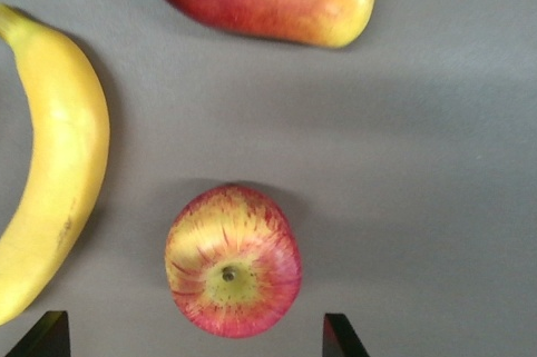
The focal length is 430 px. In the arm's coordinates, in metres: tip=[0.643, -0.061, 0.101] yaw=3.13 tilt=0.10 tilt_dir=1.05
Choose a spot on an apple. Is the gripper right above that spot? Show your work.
Apple: at (233, 276)
Going straight down, the gripper lands at: (205, 289)
Gap right in the picture ≈ 0.014 m
Gap up in the picture ≈ 0.006 m
Picture right, in the arm's axes = (cos(yaw), sin(yaw)) = (cos(3.13), sin(3.13)) = (-1.000, 0.012)
Picture up, in the arm's axes = (-sin(yaw), cos(yaw)) = (-0.012, -1.000)
Move = gap right × picture right + gap up × picture up = 0.014 × (-1.000, 0.012) + 0.006 × (-0.012, -1.000) = (-0.014, -0.006) m
Goal = tip + move = (0.643, -0.061) + (-0.014, -0.006) = (0.629, -0.067) m
Length of the move = √((-0.014)² + (-0.006)²) = 0.015 m
Lined up (within 0.02 m)? 0.015 < 0.02, so yes
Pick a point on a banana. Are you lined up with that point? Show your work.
Banana: at (41, 190)
Going straight down, the gripper lands at: (205, 289)
Gap right in the picture ≈ -0.087 m
Gap up in the picture ≈ 0.044 m
Picture right, in the arm's axes = (cos(yaw), sin(yaw)) = (cos(3.13), sin(3.13)) = (-1.000, 0.012)
Picture up, in the arm's axes = (-sin(yaw), cos(yaw)) = (-0.012, -1.000)
Move = gap right × picture right + gap up × picture up = -0.087 × (-1.000, 0.012) + 0.044 × (-0.012, -1.000) = (0.086, -0.045) m
Goal = tip + move = (0.643, -0.061) + (0.086, -0.045) = (0.729, -0.106) m
Length of the move = √(0.086² + (-0.045)²) = 0.097 m
Lined up (within 0.02 m)? 0.097 ≥ 0.02, so no
